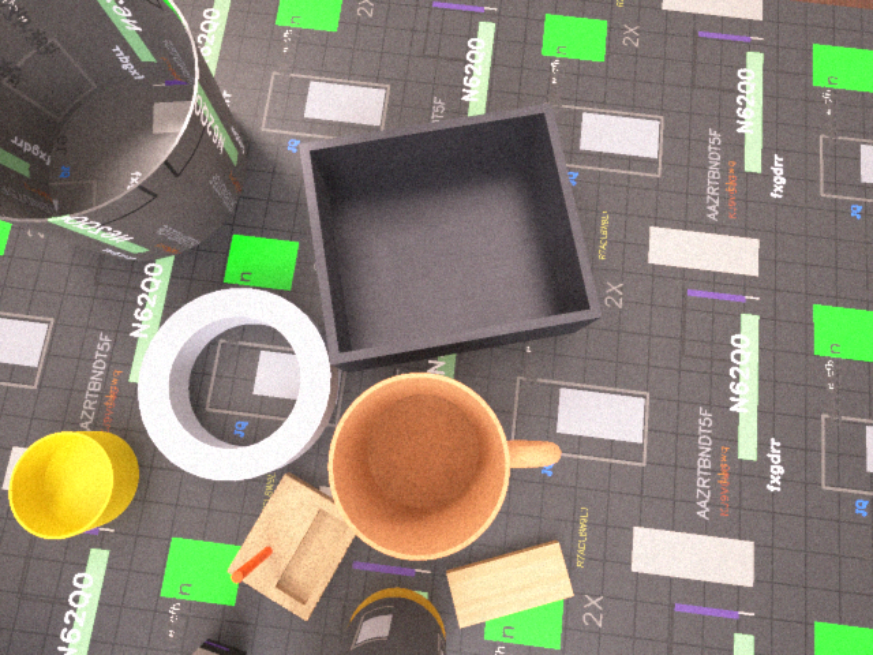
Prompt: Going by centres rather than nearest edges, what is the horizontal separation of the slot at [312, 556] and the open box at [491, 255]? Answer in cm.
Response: 19.5 centimetres

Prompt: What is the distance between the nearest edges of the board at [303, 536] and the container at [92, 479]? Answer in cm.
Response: 7.3 centimetres

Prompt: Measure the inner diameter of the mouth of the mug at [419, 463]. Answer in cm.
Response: 7.6 centimetres

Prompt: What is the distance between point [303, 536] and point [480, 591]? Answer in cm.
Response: 10.6 centimetres

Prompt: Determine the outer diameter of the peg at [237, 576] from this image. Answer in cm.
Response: 0.6 centimetres

